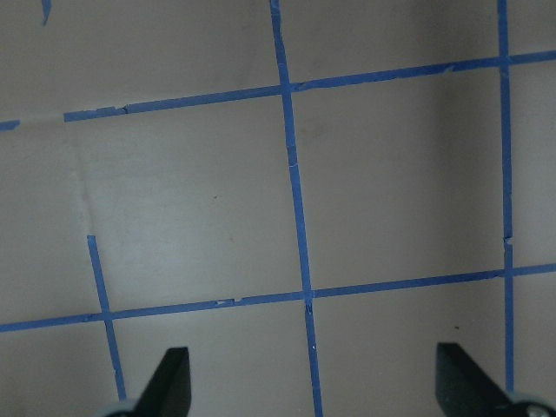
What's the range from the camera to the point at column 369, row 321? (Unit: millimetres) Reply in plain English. I'd say 491 mm.
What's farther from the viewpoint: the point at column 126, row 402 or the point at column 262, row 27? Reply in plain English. Looks like the point at column 126, row 402.
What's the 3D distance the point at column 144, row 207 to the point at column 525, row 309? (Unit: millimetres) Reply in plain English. Approximately 470 mm.
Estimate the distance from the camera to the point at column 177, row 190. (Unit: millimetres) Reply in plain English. Around 466 mm.
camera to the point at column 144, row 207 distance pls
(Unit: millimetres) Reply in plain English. 470 mm or so.
